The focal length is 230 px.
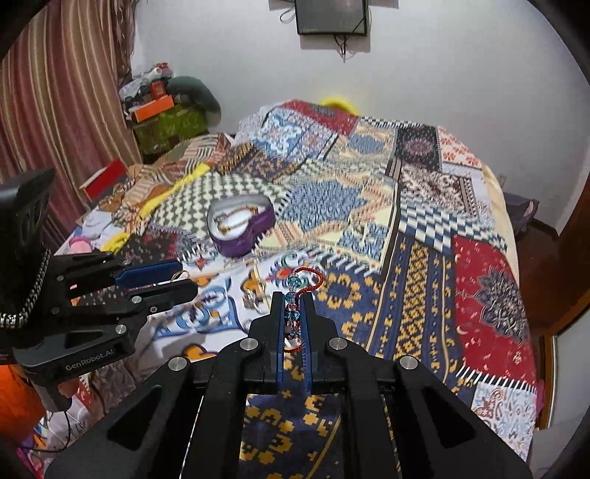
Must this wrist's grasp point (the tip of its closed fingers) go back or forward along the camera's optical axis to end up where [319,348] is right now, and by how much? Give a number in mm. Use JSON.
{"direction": "back", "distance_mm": 51}

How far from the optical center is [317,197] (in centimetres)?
35.0

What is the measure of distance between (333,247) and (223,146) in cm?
93.9

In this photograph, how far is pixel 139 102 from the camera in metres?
1.165

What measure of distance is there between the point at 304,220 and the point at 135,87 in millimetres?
1940

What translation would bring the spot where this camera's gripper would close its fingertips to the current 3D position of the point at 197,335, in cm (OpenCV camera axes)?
(-8.0, 4.4, 4.8)

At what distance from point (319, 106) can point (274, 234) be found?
2.083ft

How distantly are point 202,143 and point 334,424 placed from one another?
118.5 centimetres

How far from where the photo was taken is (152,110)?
1.129 meters

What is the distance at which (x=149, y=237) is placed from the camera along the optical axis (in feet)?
1.235

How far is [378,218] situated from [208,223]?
0.232m

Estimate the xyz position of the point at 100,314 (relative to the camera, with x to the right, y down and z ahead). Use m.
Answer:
(-0.109, 0.041, 0.095)

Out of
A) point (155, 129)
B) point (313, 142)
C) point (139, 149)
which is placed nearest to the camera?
point (313, 142)

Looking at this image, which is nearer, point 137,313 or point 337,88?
point 137,313

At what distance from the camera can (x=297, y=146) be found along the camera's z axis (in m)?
0.558

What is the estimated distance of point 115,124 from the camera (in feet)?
3.968

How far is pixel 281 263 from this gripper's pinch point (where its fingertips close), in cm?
10.8

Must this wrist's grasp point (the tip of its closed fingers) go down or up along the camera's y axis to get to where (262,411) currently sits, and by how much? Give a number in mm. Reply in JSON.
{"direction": "down", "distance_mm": 74}

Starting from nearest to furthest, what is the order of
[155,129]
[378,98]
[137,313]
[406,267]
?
[137,313], [406,267], [378,98], [155,129]

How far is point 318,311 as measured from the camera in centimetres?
19.1

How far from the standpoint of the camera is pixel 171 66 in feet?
4.217

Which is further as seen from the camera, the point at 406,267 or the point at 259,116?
the point at 259,116

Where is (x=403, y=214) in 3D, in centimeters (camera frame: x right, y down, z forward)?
(15.4, -3.8, 27.3)

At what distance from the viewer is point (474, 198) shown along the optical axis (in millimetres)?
394

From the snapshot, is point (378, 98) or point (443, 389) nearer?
point (443, 389)

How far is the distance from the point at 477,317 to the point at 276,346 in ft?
0.767

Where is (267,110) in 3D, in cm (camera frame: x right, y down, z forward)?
(-6.2, -41.5, 62.1)
